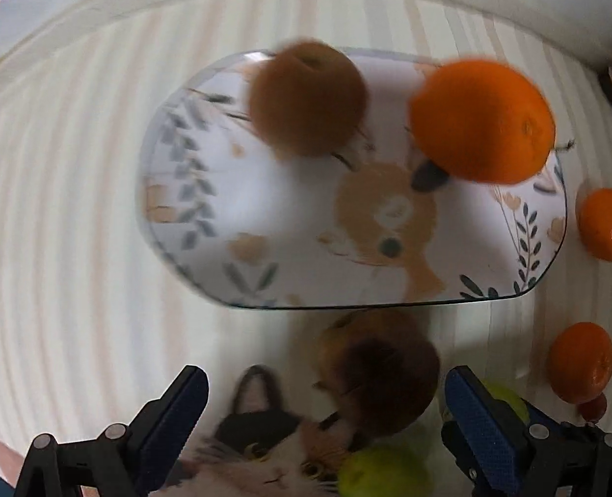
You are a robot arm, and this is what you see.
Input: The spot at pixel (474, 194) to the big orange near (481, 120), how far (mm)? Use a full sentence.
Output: Measured point to point, the spot at pixel (474, 194) and the big orange near (481, 120) are 71mm apart.
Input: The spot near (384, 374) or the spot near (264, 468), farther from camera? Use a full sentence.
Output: Given the spot near (384, 374) and the spot near (264, 468), the farther one from the lens is the spot near (264, 468).
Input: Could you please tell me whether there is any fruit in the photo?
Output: Yes, there are several pieces of fruit in the photo.
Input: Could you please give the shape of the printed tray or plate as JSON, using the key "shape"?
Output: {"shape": "oval"}
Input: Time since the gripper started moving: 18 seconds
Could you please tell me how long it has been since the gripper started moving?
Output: 18 seconds
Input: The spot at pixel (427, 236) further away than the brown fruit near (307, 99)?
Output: Yes.
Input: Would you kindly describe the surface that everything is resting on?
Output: It is a pale striped surface with a picture of cats on part of it.
